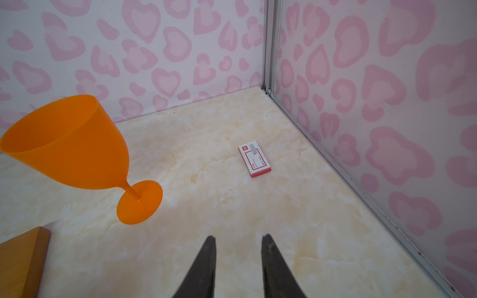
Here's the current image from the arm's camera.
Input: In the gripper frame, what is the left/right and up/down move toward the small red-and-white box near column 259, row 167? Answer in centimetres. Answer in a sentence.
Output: It's 3.9 centimeters right and 7.4 centimeters down in the gripper's frame.
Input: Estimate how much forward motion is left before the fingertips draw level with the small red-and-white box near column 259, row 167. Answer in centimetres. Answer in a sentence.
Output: Along the gripper's pointing direction, the small red-and-white box lies ahead of the fingertips by 19.6 centimeters.
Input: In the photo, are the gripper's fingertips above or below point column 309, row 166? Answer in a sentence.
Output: The gripper's fingertips appear below point column 309, row 166 in the photo.
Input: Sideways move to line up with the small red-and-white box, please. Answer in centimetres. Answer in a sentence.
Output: The off-center distance of the small red-and-white box from the gripper centerline is 3.9 centimeters right.
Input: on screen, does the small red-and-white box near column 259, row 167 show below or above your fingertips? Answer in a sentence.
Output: The small red-and-white box near column 259, row 167 appears above the fingertips in the image.
